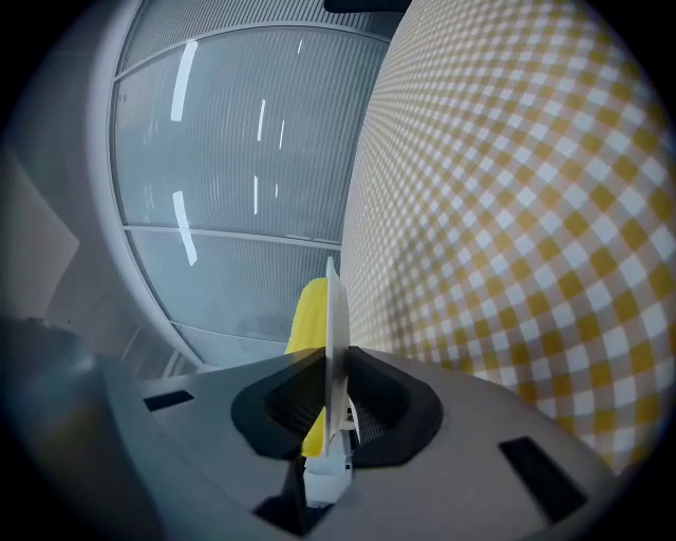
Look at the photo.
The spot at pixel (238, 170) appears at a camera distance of 61.0 cm.
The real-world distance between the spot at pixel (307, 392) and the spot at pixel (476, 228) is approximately 15.0 cm.
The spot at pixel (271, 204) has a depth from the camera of 72.6 cm.
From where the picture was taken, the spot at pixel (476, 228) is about 9.0 cm away.
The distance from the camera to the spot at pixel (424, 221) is 15.2 cm.
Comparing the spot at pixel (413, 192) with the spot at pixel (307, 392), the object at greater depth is the spot at pixel (413, 192).
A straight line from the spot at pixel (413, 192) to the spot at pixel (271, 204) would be 73.4 cm long.
